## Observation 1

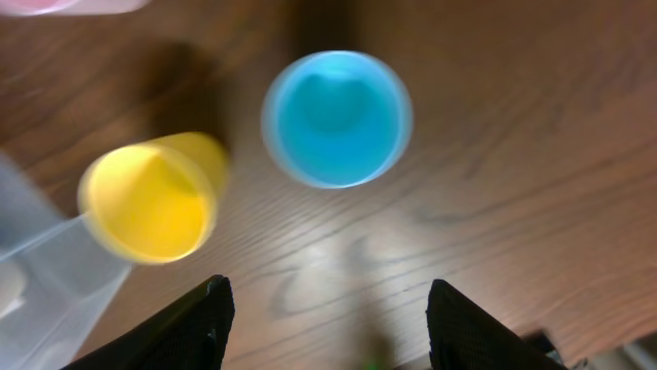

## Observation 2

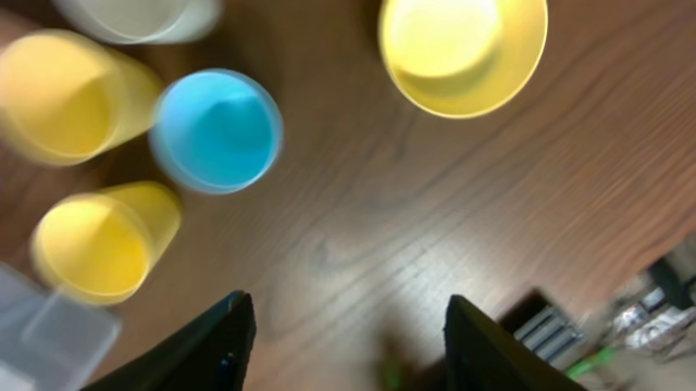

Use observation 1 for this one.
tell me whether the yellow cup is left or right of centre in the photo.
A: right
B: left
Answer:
B
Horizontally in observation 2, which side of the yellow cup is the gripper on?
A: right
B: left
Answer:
A
